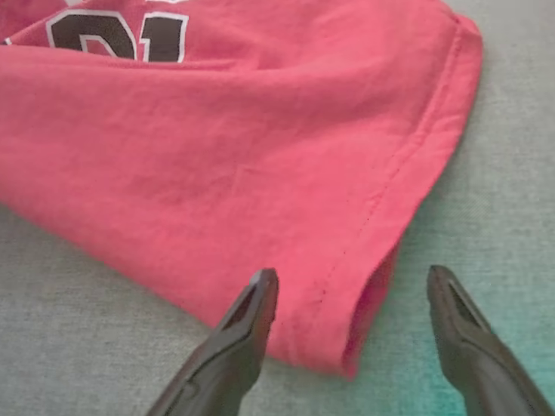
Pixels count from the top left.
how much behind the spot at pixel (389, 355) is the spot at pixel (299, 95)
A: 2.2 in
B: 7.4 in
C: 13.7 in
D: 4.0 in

A

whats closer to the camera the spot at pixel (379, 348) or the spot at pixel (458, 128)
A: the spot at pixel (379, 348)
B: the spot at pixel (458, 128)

A

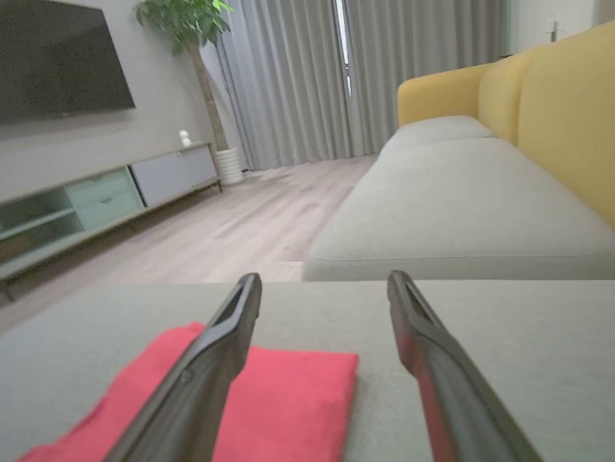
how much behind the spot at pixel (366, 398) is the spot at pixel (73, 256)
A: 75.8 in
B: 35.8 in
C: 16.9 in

A

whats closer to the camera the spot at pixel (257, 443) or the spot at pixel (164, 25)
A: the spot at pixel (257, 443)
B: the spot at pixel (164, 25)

A

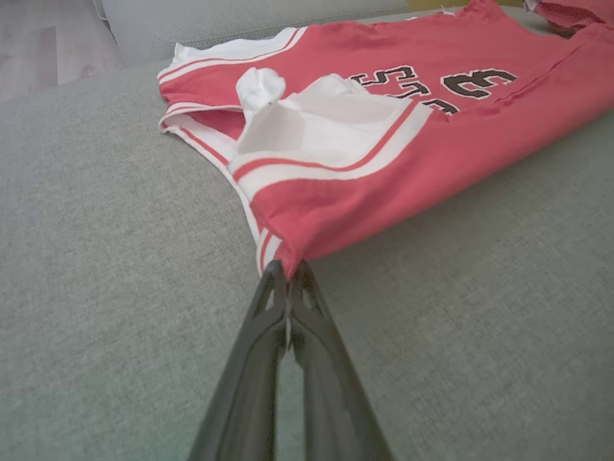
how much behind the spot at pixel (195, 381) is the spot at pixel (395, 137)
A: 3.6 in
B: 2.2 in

B

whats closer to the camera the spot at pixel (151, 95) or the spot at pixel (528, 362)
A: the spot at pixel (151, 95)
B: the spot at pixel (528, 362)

B

